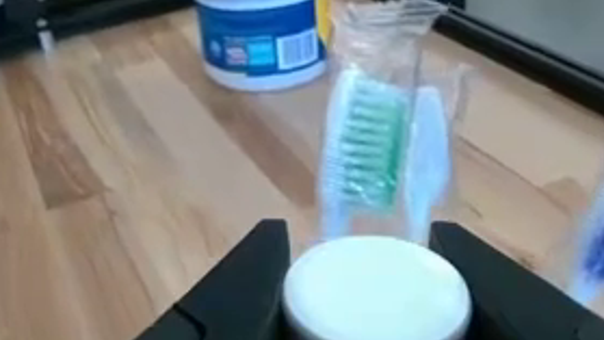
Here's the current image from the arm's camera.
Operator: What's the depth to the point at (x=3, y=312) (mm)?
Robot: 364 mm
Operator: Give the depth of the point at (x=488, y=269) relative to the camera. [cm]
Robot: 9 cm
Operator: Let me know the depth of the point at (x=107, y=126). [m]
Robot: 0.52 m
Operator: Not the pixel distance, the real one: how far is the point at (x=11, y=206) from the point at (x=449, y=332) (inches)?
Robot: 16 in
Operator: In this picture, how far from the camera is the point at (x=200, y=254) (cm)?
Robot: 39 cm
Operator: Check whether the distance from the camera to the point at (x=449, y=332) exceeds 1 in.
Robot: Yes
